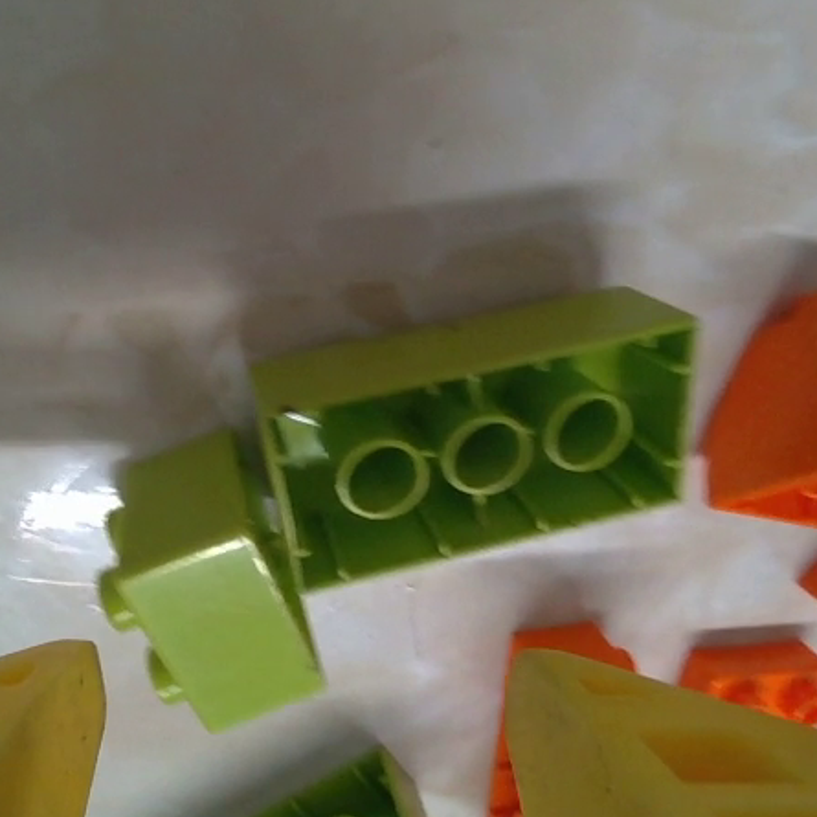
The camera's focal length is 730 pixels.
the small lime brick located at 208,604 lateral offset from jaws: Left by 0.5 inches
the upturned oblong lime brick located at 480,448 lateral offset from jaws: Right by 1.0 inches
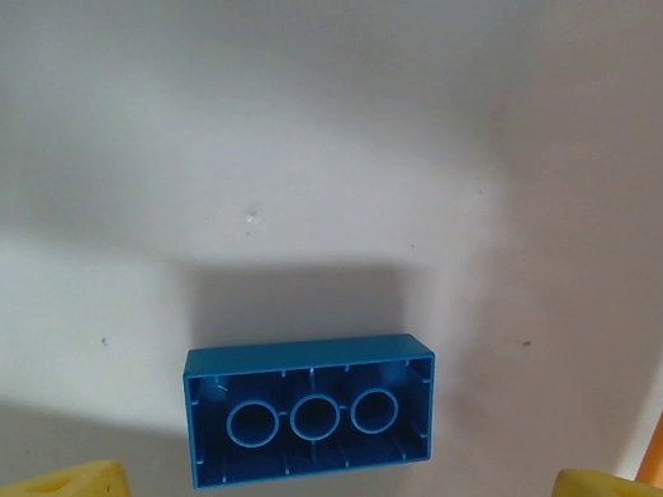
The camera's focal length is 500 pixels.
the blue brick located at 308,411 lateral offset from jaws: Left by 0.3 inches
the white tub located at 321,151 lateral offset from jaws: Left by 0.2 inches
